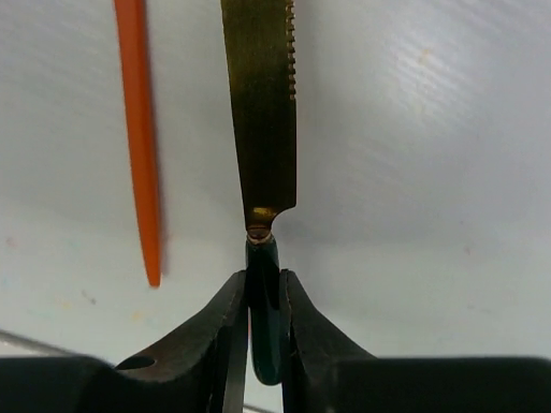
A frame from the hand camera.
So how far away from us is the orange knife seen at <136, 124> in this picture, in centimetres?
12.7 cm.

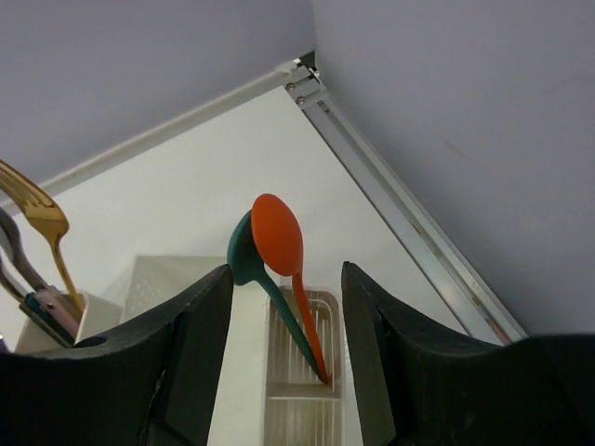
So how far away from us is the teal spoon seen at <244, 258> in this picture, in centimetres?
18.4 cm.

